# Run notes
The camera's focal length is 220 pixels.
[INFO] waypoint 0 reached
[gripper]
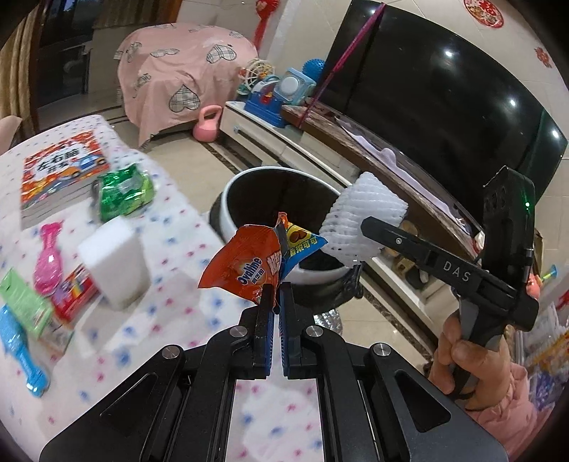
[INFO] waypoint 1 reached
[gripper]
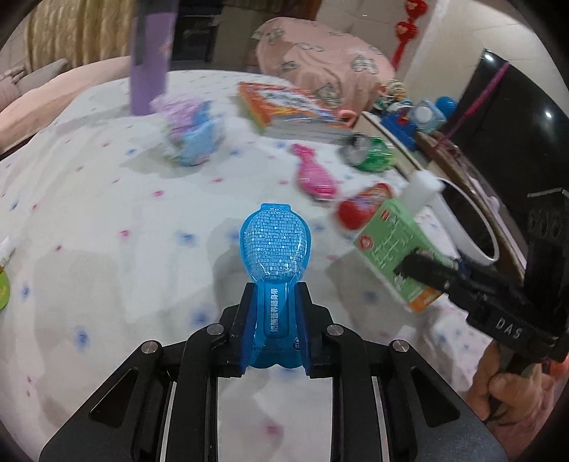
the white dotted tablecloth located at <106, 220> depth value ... 0.147 meters
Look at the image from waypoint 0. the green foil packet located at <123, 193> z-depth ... 0.217 meters
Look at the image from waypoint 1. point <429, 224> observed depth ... 0.263 meters
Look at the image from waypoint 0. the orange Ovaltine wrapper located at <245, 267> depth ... 0.132 meters
